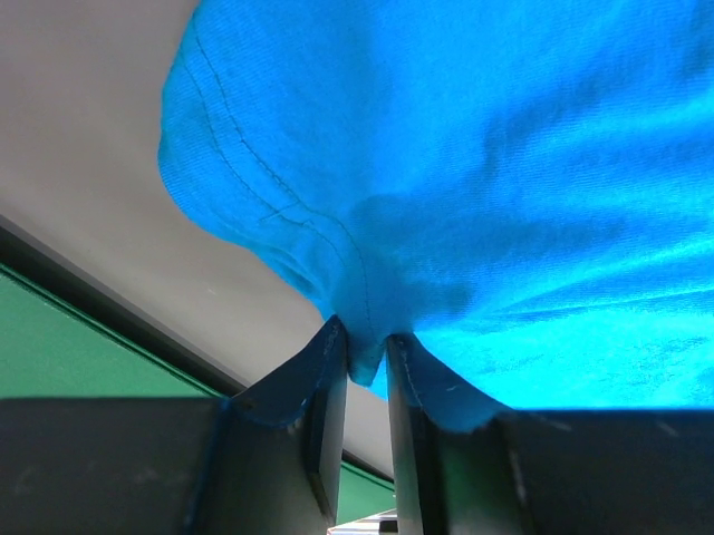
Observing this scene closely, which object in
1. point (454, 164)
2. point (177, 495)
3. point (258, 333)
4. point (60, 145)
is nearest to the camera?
point (177, 495)

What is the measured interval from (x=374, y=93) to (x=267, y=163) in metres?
0.029

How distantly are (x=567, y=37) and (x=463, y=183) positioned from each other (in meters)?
0.036

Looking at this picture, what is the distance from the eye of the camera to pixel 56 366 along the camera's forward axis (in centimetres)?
17.5

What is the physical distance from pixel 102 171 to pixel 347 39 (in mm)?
88

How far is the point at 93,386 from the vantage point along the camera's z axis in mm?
186

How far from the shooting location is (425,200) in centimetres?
10.8

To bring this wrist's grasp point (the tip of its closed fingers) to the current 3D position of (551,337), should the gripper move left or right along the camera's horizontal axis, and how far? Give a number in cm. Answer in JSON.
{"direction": "right", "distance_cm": 6.4}

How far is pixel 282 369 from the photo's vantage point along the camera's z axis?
0.095 m

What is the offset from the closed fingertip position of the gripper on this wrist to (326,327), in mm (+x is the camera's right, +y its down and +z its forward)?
(-12, -2, -22)

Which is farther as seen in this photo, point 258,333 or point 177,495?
point 258,333

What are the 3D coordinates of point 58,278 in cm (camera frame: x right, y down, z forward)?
(-11.8, 0.4, 16.7)

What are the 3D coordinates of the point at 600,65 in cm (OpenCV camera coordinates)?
(4.6, -3.9, 8.4)

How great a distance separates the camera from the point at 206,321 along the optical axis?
0.180 meters

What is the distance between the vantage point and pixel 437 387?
83 millimetres

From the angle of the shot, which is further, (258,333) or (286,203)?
(258,333)

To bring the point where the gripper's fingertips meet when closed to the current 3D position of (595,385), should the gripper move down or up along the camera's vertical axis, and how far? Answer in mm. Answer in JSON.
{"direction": "down", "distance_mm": 27}

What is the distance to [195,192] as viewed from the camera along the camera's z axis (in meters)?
0.103

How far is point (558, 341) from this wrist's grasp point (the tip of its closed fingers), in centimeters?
6.7

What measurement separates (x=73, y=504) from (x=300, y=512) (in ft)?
0.143

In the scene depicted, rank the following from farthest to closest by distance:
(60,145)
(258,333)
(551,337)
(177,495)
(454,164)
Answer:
(258,333), (551,337), (60,145), (454,164), (177,495)

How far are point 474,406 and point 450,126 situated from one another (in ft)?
0.194

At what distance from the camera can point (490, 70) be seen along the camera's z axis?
0.285 feet

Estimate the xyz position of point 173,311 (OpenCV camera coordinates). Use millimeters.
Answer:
(-78, 18, 179)

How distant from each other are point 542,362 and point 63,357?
18.7 cm

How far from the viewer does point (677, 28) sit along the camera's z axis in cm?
7.7

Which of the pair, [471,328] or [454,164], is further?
[471,328]
